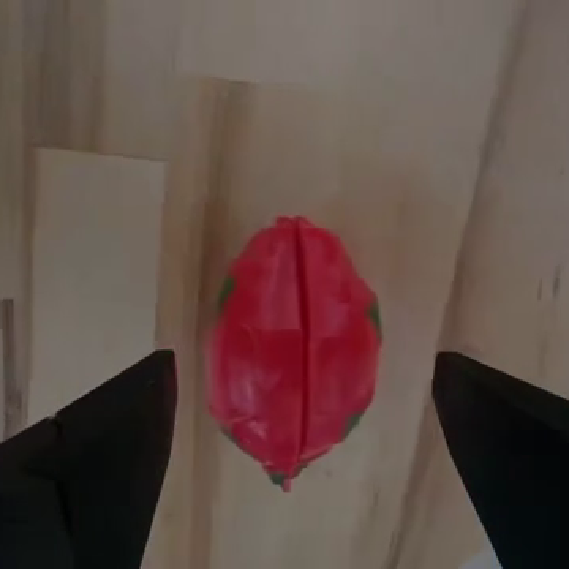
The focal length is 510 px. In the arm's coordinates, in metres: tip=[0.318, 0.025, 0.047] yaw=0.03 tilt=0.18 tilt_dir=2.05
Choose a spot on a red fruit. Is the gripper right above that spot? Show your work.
Red fruit: pixel (296, 348)
Spot straight below the gripper: (306, 367)
Error right in the image ≈ -0.002 m
Error up in the image ≈ 0.004 m
Image right, in the arm's axes = (cos(yaw), sin(yaw)) = (cos(0.03), sin(0.03)) = (1.000, 0.030)
Image up, in the arm's axes = (-sin(yaw), cos(yaw)) = (-0.030, 1.000)
Move = error right · image right + error up · image up = -0.002 · (1.000, 0.030) + 0.004 · (-0.030, 1.000) = (-0.002, 0.004) m
Target = tip + move = (0.318, 0.025) + (-0.002, 0.004) = (0.316, 0.029) m
Length of the move = √((-0.002)² + 0.004²) = 0.004 m
Lined up (within 0.02 m)? 0.004 < 0.02, so yes
